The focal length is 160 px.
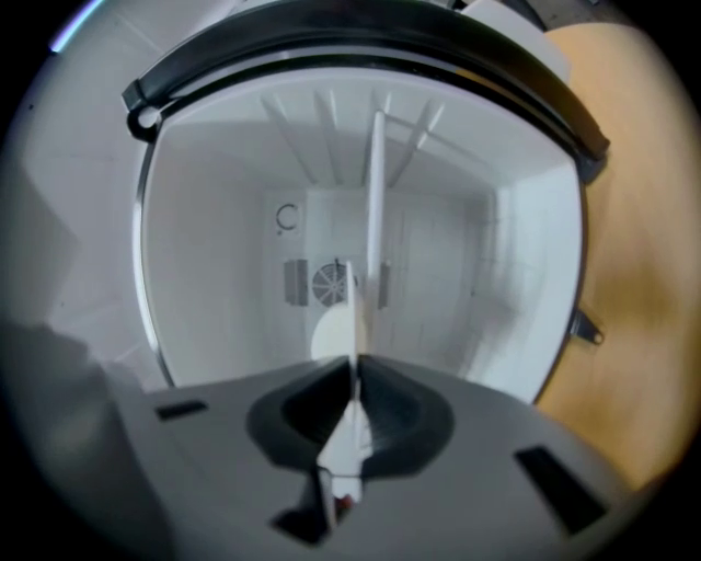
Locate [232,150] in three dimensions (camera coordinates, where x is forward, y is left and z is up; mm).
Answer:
(124, 126, 133)

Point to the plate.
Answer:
[375, 220]

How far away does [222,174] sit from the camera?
5.85 inches

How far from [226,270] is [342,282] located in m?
0.18

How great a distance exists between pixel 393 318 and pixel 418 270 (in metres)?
0.10

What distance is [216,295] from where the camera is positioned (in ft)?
0.54

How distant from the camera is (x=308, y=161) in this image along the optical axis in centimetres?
17.0

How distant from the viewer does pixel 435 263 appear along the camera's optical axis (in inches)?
11.06

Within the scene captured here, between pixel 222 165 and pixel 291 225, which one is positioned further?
pixel 291 225

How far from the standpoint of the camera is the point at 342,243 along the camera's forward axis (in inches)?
10.93

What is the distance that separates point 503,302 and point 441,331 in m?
0.14

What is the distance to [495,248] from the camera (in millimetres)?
203

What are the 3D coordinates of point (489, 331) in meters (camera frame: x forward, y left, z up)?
(0.209, -0.213, -0.085)

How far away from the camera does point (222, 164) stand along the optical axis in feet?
0.46

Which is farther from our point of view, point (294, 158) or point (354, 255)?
point (354, 255)

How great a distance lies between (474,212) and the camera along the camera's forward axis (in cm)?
24.1

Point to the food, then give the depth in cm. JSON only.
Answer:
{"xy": [333, 331], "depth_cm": 13.4}

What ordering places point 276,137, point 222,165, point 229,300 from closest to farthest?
1. point 276,137
2. point 222,165
3. point 229,300

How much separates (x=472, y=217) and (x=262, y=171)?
1.128 feet
